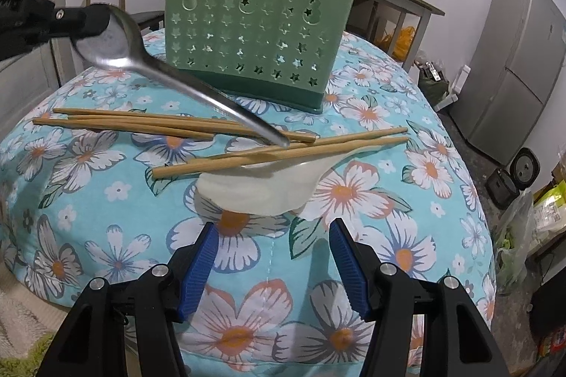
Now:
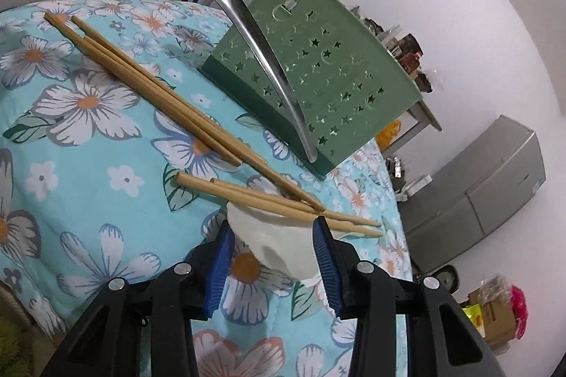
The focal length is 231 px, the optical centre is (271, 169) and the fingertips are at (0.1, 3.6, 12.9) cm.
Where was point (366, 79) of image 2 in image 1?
[291, 2]
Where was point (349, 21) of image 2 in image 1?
out of view
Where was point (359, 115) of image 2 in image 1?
[309, 36]
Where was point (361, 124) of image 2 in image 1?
[317, 43]
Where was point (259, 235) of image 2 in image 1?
[241, 189]
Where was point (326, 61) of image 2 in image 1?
[248, 12]
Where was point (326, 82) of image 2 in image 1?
[261, 28]
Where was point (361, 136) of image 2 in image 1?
[326, 54]
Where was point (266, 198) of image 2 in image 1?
[243, 155]
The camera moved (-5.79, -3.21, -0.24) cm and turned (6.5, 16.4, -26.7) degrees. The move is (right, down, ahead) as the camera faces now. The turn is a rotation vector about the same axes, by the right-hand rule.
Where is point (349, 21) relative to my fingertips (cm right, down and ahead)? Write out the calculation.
Same point in image 1: out of view, so can't triangulate
Estimated depth ≈ 16.2 cm
Right of the camera ≈ 6.8 cm
Down from the camera ≈ -12.8 cm
From the fingertips = (right, down, depth) - fingertips = (6.8, -12.8, 16.2) - (0.1, 3.6, 12.9) = (6.7, -16.4, 3.3) cm
Between the fingers? no
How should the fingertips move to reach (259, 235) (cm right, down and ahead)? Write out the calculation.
Same point in image 1: (241, 189)
Lens distortion: small
With the camera's turn undone = (241, 189) rotated by (-6.5, -16.4, 26.7) degrees = (158, 184)
Parallax in x = 158 - 259 = -101 px
Pixels from centre = 158 - 271 = -113 px
Depth = (focal length * move right - pixels from centre * move ahead) / parallax = (231 * (-5.79) - (-113) * (-0.24)) / (-101) = (-1337.49 - 27.12) / (-101) = -1364.61 / (-101) = 13.5 cm
Right of the camera ≈ -0.7 cm
Down from the camera ≈ 4.1 cm
From the fingertips = (right, down, depth) - fingertips = (-0.7, 4.1, 13.5) - (0.1, 3.6, 12.9) = (-0.8, 0.5, 0.6) cm
Between the fingers? maybe
